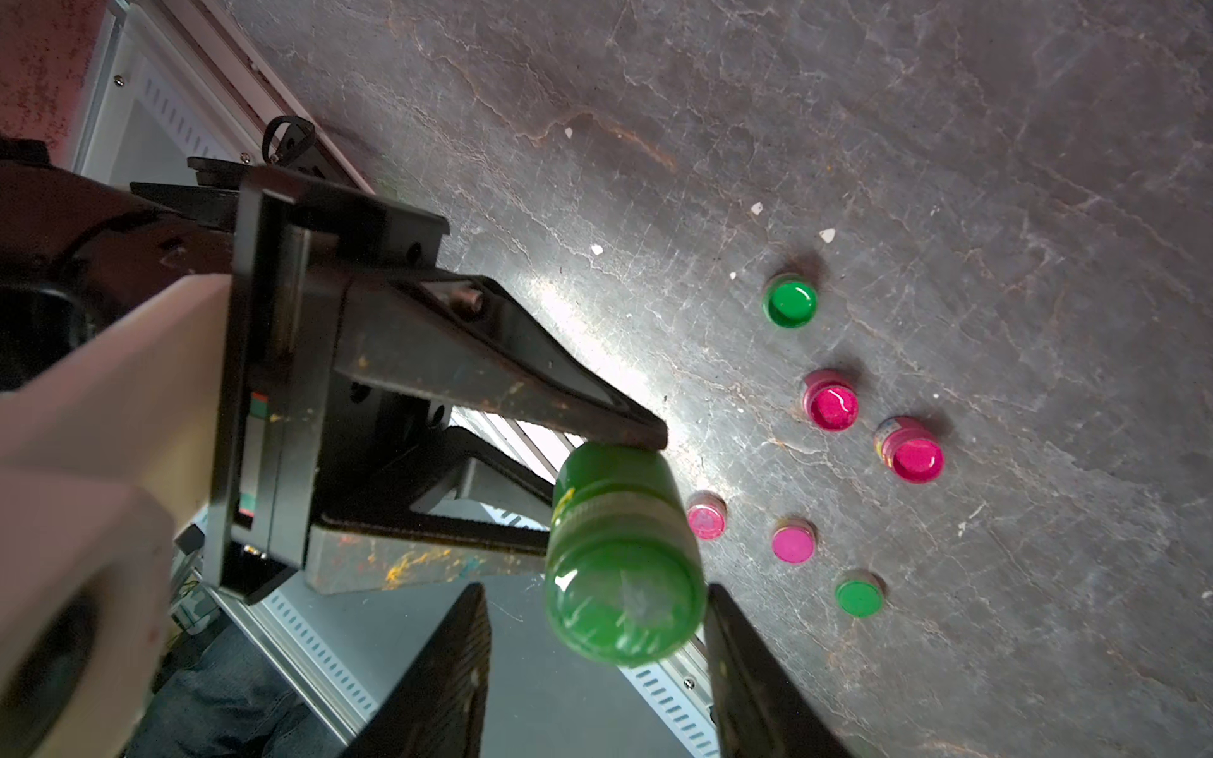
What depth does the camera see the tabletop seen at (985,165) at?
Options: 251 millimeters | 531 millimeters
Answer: 251 millimeters
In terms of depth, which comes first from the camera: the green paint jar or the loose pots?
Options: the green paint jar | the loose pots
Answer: the green paint jar
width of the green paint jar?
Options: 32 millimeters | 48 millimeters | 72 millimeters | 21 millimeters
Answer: 32 millimeters
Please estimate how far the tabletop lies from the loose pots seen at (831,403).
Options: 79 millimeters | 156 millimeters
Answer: 156 millimeters
